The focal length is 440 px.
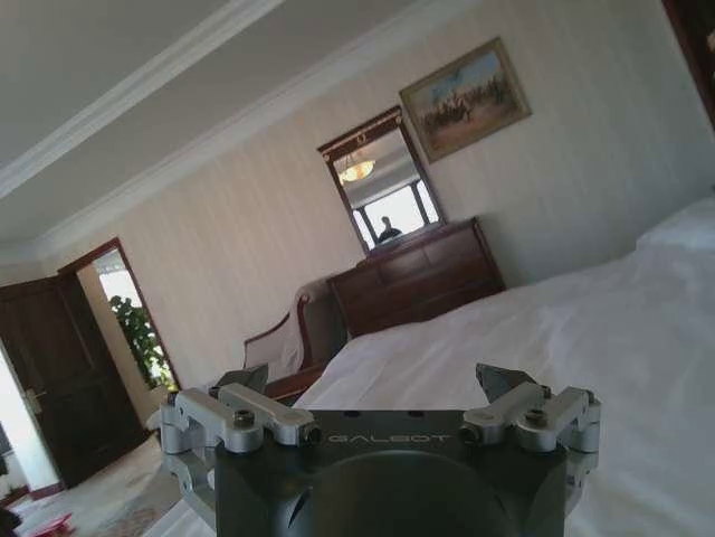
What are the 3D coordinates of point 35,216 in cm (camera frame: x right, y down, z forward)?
(-290.3, -51.5, 397.9)

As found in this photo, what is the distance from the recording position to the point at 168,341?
171.82 inches

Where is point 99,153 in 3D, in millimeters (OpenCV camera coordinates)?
(-1969, -928, 3396)

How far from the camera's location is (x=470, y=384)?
78.3 centimetres

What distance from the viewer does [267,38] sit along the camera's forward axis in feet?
9.362

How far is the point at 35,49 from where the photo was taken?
7.449 feet

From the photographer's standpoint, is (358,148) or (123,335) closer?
(358,148)

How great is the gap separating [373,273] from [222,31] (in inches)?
71.55

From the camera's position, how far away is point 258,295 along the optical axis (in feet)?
13.083

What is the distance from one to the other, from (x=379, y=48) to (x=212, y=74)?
50.29 inches

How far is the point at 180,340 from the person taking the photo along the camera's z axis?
4.322 metres

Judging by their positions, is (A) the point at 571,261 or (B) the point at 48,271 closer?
(A) the point at 571,261

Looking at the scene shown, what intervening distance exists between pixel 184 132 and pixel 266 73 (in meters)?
0.894

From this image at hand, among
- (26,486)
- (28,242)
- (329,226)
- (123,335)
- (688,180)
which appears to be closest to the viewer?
(688,180)

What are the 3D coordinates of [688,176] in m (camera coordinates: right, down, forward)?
(2.219, -0.637, 2.867)

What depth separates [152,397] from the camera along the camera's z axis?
502.0 centimetres

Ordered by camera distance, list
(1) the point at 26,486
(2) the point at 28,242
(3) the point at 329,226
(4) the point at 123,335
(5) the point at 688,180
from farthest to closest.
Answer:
(4) the point at 123,335 > (2) the point at 28,242 > (1) the point at 26,486 > (3) the point at 329,226 > (5) the point at 688,180

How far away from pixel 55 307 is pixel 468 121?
4.328 m

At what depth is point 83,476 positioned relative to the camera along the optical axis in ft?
13.440

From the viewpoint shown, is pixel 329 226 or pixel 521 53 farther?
pixel 329 226

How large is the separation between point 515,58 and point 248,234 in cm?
254.2

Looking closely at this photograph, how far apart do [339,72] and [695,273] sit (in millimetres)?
3163

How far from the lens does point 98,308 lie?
484.3cm
